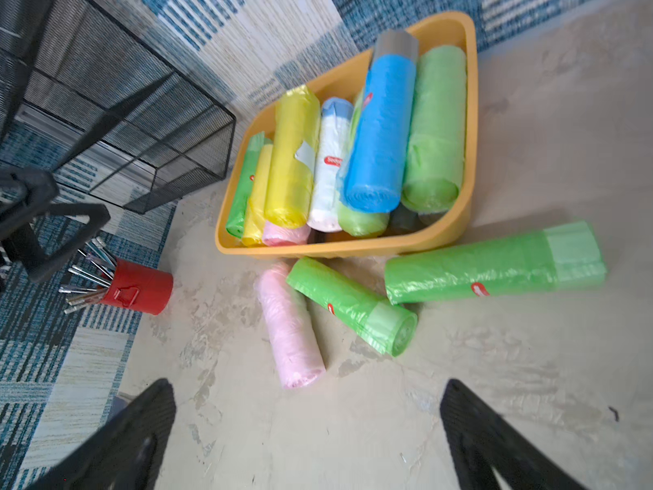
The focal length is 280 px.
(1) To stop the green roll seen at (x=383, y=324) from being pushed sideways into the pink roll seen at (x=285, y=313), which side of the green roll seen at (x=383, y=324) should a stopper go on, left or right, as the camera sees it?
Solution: left
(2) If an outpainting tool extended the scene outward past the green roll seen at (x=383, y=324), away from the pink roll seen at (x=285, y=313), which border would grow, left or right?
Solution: right
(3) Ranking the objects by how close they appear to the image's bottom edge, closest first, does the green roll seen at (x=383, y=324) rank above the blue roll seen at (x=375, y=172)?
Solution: yes
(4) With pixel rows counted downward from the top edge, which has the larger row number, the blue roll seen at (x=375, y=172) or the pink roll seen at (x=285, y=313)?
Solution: the pink roll
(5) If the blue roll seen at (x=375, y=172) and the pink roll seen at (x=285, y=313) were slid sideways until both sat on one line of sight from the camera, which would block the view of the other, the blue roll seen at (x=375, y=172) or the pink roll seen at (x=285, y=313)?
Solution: the blue roll
